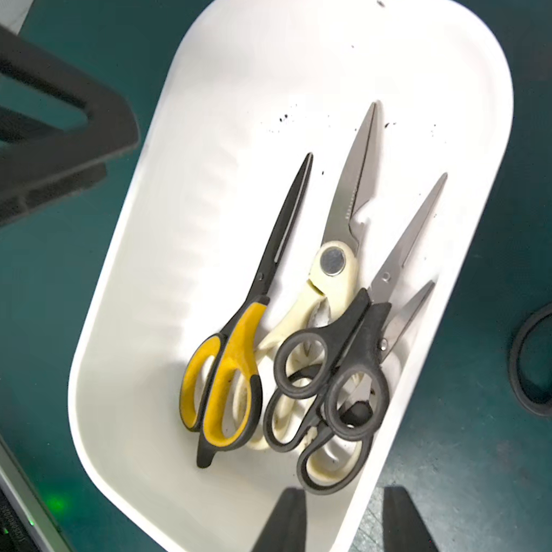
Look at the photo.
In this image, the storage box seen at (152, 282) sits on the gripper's left.
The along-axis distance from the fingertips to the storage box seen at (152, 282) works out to 12.7 centimetres.
